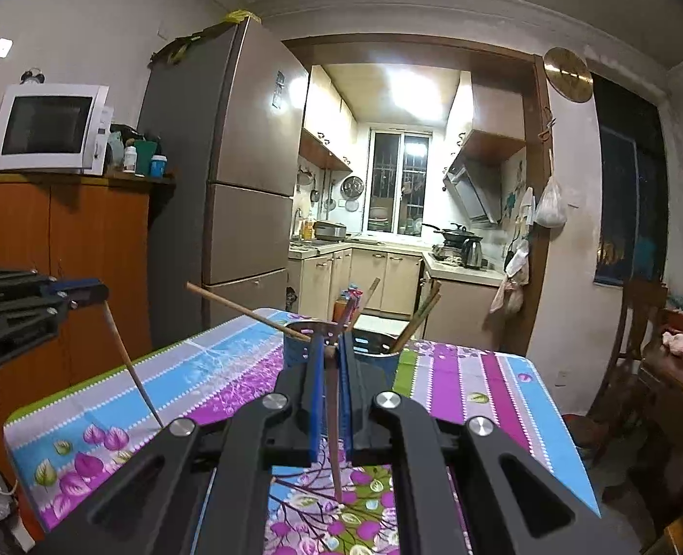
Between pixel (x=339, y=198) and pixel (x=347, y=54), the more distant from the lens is pixel (x=339, y=198).
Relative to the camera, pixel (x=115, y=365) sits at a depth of 80.1 centimeters.
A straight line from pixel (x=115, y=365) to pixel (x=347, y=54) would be 201.6 centimeters long.
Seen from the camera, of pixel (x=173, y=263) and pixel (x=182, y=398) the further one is pixel (x=173, y=263).
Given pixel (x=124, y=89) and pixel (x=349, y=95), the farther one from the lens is pixel (x=349, y=95).
